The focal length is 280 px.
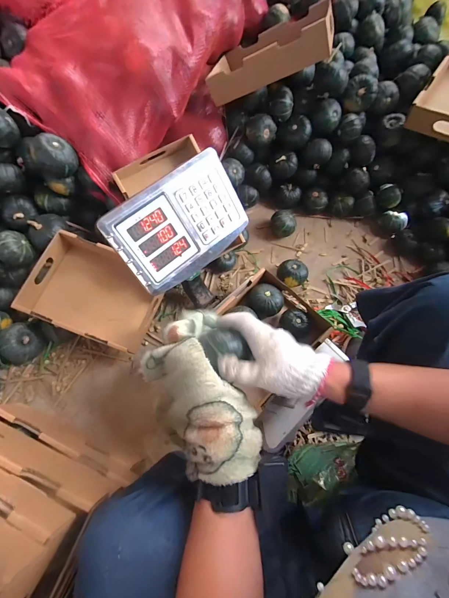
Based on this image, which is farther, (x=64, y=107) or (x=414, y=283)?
(x=64, y=107)

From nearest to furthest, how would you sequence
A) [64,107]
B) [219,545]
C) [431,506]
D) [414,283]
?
1. [219,545]
2. [431,506]
3. [414,283]
4. [64,107]

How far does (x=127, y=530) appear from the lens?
1.024 feet

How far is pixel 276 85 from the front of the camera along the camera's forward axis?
807 mm

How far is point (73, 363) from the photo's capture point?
2.422ft

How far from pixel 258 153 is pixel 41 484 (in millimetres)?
890

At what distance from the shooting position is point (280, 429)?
24.49 inches

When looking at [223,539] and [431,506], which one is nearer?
[223,539]

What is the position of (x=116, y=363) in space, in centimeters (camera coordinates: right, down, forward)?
(-28.5, 17.0, 74.4)

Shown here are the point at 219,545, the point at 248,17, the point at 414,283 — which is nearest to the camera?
the point at 219,545

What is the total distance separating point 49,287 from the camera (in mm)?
699

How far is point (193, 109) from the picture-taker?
31.99 inches

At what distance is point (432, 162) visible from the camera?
0.781 metres

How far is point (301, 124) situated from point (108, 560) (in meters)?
0.958

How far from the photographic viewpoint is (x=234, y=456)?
1.024ft

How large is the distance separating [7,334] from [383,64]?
1.319 m

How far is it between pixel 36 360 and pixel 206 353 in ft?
1.981

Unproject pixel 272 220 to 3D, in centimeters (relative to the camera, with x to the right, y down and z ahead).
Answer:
(14.7, -24.1, 86.6)

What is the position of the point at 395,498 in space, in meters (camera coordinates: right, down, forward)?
(0.226, 0.263, 0.371)

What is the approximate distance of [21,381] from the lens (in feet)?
2.366

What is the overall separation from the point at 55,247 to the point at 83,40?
522 mm

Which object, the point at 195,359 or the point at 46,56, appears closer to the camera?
the point at 195,359

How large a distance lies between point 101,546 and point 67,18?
1.135 meters
